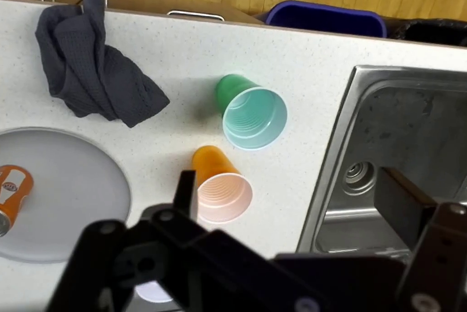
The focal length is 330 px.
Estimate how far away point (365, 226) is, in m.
0.871
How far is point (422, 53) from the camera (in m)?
0.590
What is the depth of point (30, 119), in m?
0.480
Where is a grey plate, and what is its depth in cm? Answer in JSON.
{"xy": [81, 191], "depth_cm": 55.2}
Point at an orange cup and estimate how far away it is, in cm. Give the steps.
Position in the image: (224, 191)
Edge pixels: (218, 148), (227, 222)
Apparent size = √((227 - 218)² + (222 - 148)²) = 75 px
Real size ≈ 12.2 cm
Depth = focal length · real size / apparent size = 330 · 12.2 / 75 = 53.7 cm
